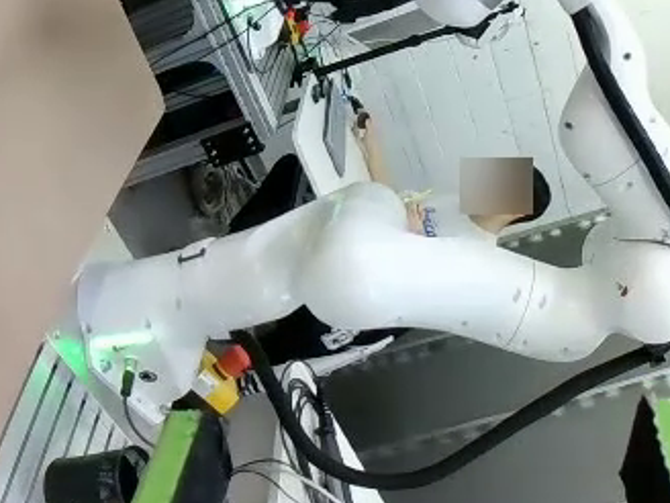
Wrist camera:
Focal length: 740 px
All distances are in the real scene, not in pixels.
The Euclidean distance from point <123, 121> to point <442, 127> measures 293 cm.
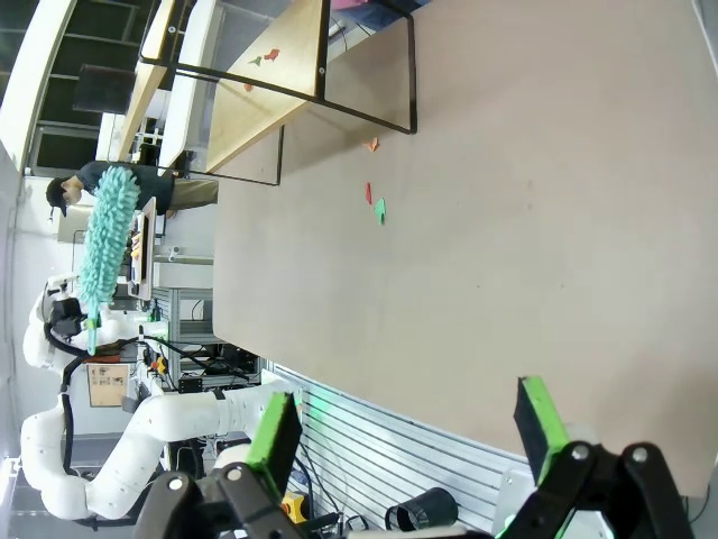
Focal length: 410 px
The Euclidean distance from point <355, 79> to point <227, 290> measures 66 cm.
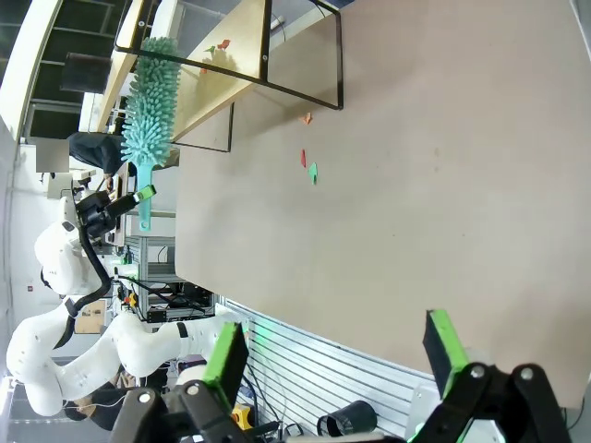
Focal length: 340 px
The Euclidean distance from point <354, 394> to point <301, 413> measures 20 cm.
